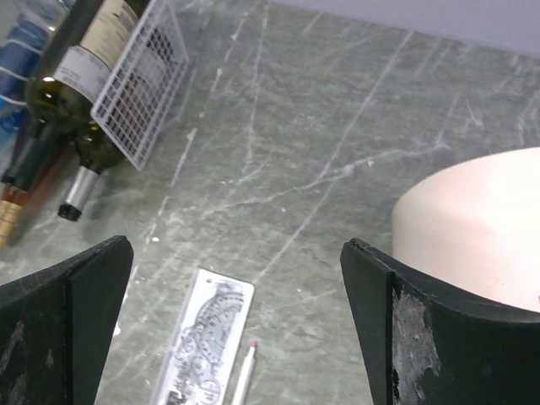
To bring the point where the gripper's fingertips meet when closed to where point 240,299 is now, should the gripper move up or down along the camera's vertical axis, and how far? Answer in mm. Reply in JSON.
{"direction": "down", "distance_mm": 105}

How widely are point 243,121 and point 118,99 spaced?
18.8cm

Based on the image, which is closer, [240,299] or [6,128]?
[240,299]

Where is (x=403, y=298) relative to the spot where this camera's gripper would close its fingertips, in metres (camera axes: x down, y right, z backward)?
(0.006, 0.047, 0.057)

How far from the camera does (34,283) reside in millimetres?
91

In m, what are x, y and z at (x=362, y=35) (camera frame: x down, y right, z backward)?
(-0.272, 0.150, -0.601)

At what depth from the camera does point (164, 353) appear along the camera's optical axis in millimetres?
440

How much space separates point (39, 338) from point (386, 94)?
566 millimetres

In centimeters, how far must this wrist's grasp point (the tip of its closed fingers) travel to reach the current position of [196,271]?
34.0

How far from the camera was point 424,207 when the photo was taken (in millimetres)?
321

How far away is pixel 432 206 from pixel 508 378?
0.895 ft

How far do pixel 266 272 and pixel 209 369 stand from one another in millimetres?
134

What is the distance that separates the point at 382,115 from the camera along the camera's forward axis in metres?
0.55

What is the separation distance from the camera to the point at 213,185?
0.51 m

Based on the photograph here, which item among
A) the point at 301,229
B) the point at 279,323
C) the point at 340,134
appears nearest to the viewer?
the point at 279,323

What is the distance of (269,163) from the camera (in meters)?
0.53

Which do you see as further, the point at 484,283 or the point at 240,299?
the point at 240,299

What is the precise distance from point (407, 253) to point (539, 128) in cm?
36.5

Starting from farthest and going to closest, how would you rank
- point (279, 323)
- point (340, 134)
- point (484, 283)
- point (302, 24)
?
point (302, 24)
point (340, 134)
point (279, 323)
point (484, 283)

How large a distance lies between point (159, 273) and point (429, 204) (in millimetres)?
333

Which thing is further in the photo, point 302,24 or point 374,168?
point 302,24

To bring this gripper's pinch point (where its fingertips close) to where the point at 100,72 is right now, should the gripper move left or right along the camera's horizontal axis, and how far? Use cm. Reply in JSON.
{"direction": "left", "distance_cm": 17.3}

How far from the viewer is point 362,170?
521 millimetres

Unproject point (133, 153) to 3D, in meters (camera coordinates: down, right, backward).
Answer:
(-0.067, -0.185, -0.486)

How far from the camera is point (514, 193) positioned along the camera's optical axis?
264 millimetres

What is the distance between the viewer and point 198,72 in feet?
1.90

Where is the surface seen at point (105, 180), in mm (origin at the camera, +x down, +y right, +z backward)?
(-32, -238, -517)
